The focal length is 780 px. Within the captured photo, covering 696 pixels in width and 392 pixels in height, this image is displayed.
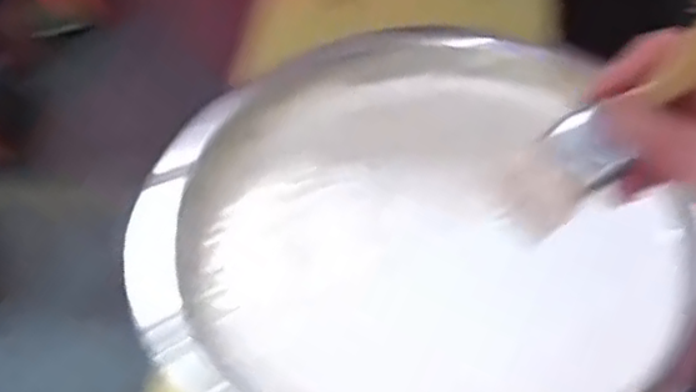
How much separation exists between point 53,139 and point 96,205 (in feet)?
0.550

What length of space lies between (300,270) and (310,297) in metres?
0.019

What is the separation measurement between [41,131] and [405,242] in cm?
45.1

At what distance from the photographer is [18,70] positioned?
801 millimetres

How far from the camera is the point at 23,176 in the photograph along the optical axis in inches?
26.99

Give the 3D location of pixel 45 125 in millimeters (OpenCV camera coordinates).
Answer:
(-286, -66, 798)

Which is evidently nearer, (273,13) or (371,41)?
(371,41)

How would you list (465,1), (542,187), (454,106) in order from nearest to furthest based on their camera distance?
1. (542,187)
2. (454,106)
3. (465,1)

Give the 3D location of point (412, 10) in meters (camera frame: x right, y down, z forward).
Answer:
(0.068, -0.188, 0.808)

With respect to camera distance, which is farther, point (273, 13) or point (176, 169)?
point (273, 13)

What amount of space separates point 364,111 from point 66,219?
0.258 meters

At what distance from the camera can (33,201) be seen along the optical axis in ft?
2.184

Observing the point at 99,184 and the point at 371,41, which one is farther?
the point at 99,184

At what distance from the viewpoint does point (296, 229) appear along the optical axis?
0.510m

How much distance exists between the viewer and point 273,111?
22.06 inches

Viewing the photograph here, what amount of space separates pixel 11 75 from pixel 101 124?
9.2cm

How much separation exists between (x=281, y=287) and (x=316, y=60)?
173mm

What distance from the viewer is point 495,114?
0.562 meters

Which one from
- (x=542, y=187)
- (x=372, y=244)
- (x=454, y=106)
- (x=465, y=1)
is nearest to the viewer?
(x=542, y=187)

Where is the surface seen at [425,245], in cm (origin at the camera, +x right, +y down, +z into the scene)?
(5.0, 3.1, 49.2)

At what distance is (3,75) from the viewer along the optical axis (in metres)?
0.787

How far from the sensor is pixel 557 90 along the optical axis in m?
0.543

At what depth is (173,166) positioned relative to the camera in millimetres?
517
